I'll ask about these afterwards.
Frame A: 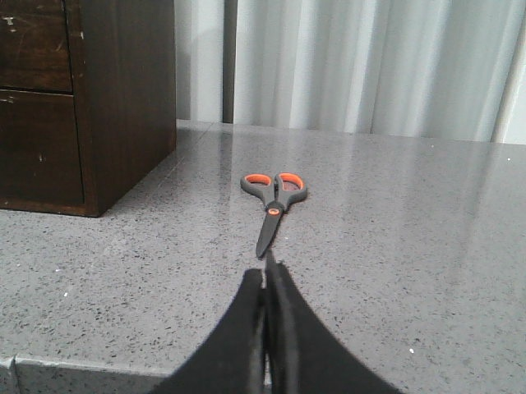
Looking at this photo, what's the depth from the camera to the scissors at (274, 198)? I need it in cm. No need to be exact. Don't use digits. forty-three centimetres
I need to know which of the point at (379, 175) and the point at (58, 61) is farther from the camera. the point at (379, 175)
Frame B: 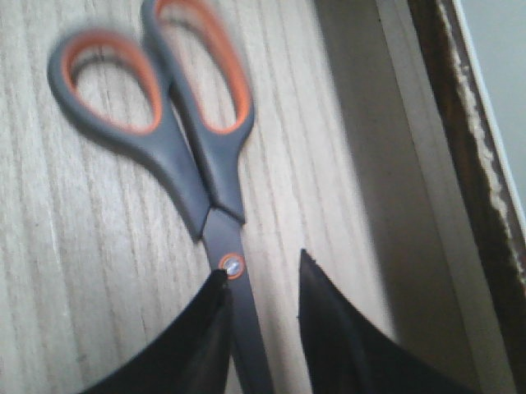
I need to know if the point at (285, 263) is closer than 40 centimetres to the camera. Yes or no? yes
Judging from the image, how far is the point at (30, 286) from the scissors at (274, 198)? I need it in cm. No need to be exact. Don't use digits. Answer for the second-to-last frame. twenty-four centimetres
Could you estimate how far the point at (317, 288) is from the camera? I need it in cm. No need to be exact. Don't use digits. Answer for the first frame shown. thirty centimetres
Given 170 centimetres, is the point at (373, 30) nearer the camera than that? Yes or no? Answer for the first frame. yes
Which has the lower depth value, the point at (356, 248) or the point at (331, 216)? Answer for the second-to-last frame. the point at (356, 248)
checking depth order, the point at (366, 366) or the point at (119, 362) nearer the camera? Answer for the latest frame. the point at (366, 366)
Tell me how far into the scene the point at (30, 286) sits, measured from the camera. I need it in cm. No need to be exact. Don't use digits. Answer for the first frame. twenty-eight centimetres
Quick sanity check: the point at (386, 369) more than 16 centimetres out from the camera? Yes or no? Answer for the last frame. no
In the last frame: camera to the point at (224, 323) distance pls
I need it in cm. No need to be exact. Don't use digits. ten centimetres
